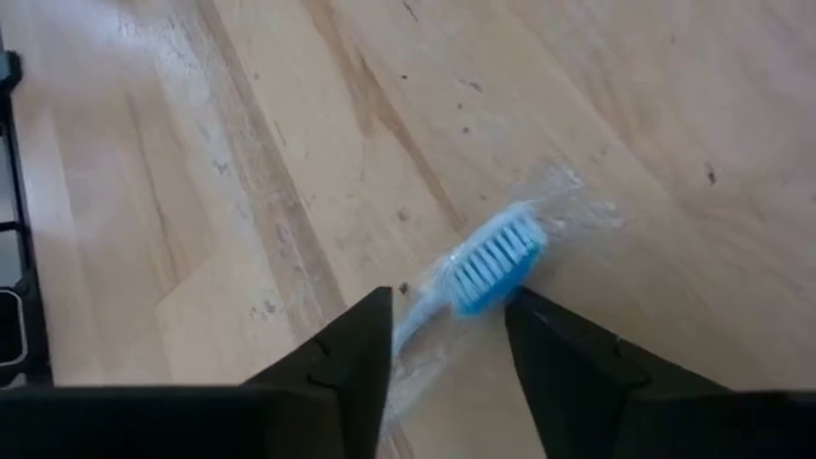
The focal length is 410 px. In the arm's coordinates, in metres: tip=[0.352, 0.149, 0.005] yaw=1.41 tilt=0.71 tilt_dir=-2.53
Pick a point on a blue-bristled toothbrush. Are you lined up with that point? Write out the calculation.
Blue-bristled toothbrush: pixel (491, 260)
Going straight down, the gripper lands at: (449, 301)
Gap right in the image ≈ 0.014 m
Gap up in the image ≈ 0.010 m
Image right, in the arm's axes = (cos(yaw), sin(yaw)) = (cos(1.41), sin(1.41)) = (0.160, 0.987)
Image up, in the arm's axes = (-sin(yaw), cos(yaw)) = (-0.987, 0.160)
Move = gap right · image right + gap up · image up = 0.014 · (0.160, 0.987) + 0.010 · (-0.987, 0.160) = (-0.008, 0.015) m
Target = tip + move = (0.352, 0.149) + (-0.008, 0.015) = (0.344, 0.164) m
Distance to move = √((-0.008)² + 0.015²) = 0.017 m
Lined up (within 0.02 m)? 0.017 < 0.02, so yes
